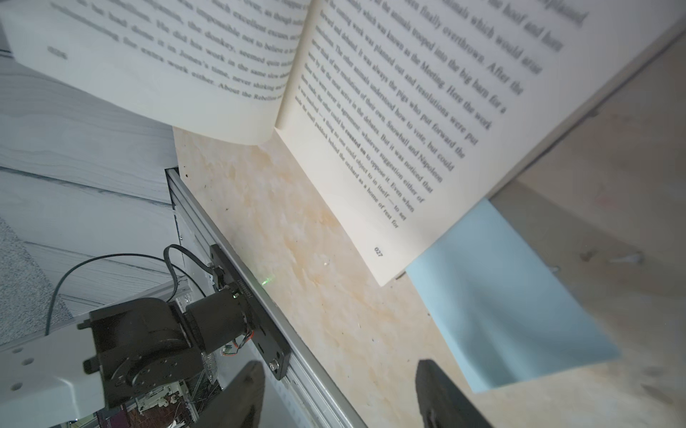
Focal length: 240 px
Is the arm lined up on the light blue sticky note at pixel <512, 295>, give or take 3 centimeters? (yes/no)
no
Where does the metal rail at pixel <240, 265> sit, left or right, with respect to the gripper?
Left.
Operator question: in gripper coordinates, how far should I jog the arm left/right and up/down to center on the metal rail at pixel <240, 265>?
Aligning the claw with the metal rail at pixel <240, 265> in gripper coordinates takes 13.7 centimeters to the left and 10.4 centimeters down.
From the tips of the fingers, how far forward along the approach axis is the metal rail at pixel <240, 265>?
20.5 centimeters along the approach axis.
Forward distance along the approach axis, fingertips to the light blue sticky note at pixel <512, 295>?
0.8 centimeters ahead.
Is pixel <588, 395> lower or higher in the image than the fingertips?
Pixel <588, 395> is lower in the image.
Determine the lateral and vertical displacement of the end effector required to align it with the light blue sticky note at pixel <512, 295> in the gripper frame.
You'd move 6.5 centimeters to the right and 2.4 centimeters up.
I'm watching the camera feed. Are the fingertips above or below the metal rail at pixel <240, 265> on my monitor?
In the photo, the fingertips are below the metal rail at pixel <240, 265>.
